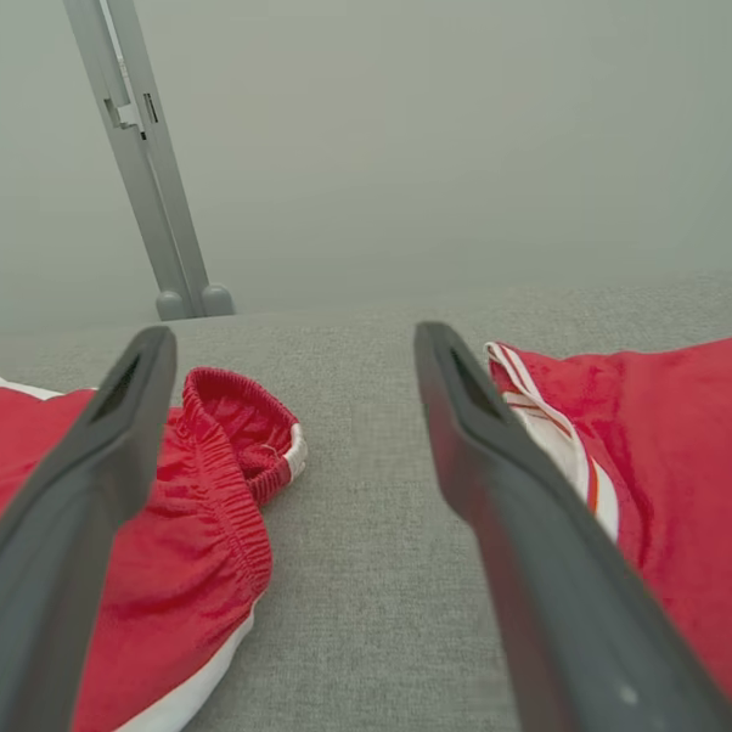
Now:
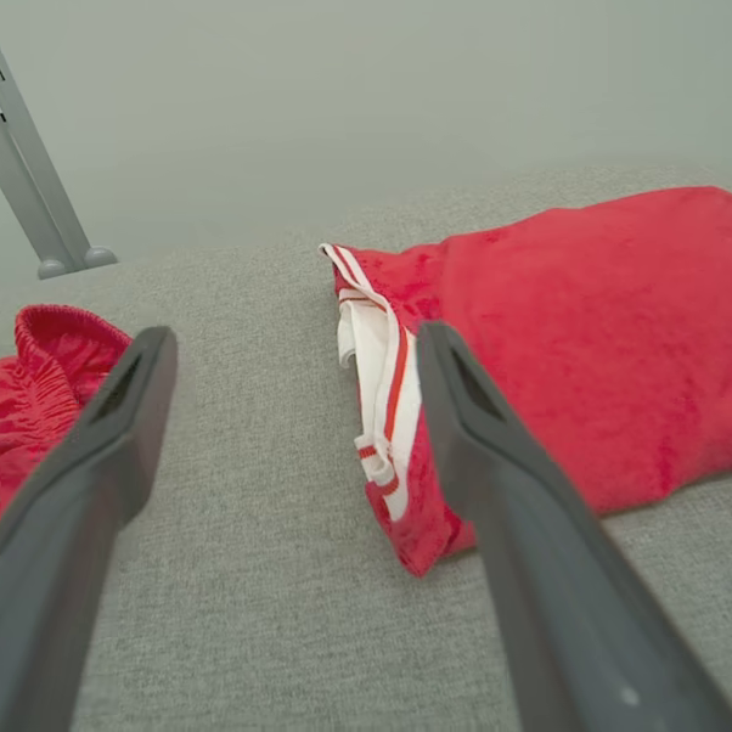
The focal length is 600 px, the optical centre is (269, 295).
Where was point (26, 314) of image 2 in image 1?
[194, 374]
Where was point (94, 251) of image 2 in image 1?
[211, 288]
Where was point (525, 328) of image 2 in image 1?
[721, 475]
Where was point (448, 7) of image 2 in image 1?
[599, 91]
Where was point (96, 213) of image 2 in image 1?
[217, 252]
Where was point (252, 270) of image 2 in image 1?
[395, 348]
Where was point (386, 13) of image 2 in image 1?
[534, 91]
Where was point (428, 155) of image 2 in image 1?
[558, 234]
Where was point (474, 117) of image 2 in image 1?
[613, 201]
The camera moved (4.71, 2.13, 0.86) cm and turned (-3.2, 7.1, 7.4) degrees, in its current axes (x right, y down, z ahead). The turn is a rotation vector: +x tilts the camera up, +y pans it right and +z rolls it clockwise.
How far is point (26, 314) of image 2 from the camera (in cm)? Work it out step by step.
Match in image 1: (194, 374)
Lens distortion: small
With the camera's turn undone = (194, 374) rotated by (3.2, -7.1, -7.4) degrees = (127, 356)
Shift in x = 127 - 26 = 101 px
Pixels from centre = 127 - 269 = -142 px
Depth = (focal length × move right - pixels from centre × move ahead) / shift = (600 × 4.71 - (-142) × 0.86) / 101 = (2826 - (-122.12)) / 101 = 2948.12 / 101 = 29.2 cm
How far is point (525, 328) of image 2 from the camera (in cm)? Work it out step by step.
Match in image 1: (721, 475)
Lens distortion: too large to triangulate
Estimated depth ≈ 23.6 cm
